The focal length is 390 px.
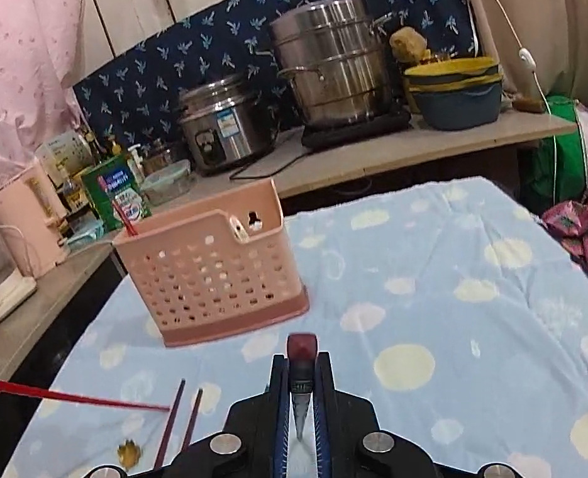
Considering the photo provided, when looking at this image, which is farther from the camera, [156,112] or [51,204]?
[156,112]

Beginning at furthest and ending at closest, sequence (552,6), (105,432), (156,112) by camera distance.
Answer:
(156,112)
(552,6)
(105,432)

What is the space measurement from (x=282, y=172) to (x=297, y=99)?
21.9cm

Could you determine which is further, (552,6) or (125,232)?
(552,6)

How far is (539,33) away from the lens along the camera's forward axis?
91.7cm

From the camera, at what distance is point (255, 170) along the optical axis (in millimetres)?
1012

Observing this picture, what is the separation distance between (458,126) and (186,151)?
863 millimetres

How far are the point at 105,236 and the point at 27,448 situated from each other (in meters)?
0.581

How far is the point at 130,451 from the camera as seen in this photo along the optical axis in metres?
0.303

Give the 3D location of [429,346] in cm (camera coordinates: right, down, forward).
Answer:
(12.1, 9.5, 32.5)

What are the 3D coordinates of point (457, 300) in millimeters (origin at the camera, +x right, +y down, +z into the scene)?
(165, 60, 366)

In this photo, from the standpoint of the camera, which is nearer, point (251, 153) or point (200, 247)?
point (200, 247)

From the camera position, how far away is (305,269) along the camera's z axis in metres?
0.515

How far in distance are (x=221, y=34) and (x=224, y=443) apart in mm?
1342

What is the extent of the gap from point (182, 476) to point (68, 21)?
64.73 inches

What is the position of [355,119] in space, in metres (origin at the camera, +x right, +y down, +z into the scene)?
(0.150, -0.300, 0.938)

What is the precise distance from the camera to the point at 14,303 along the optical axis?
2.173ft

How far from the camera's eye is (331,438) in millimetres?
75

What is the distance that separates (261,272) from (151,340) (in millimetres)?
186

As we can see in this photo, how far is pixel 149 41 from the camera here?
119.1cm

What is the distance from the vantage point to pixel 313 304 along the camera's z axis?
44.0 cm

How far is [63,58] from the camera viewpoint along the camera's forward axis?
116.7 cm

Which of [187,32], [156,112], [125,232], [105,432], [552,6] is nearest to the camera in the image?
[105,432]
